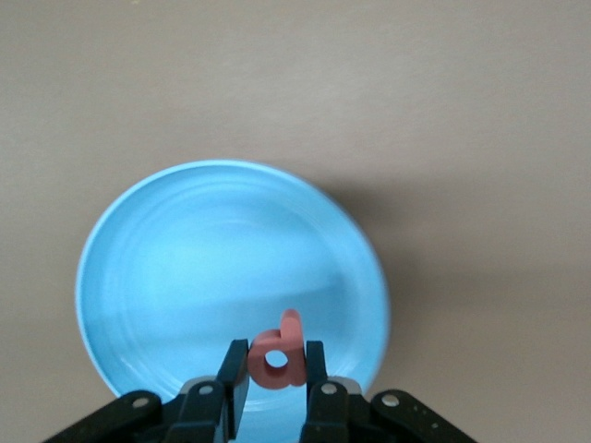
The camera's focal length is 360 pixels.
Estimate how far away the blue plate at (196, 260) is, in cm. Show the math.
True size ~ 19.3 cm
Opposite edges: (77, 287), (379, 269)
Size in the image = sqrt((379 - 77)**2 + (287 - 269)**2) = 303 px
Depth = focal length * true size / size in the image = 360 * 19.3 / 303 = 22.9 cm
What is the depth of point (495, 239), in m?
0.234
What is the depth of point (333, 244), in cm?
22.6
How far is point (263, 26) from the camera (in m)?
0.216
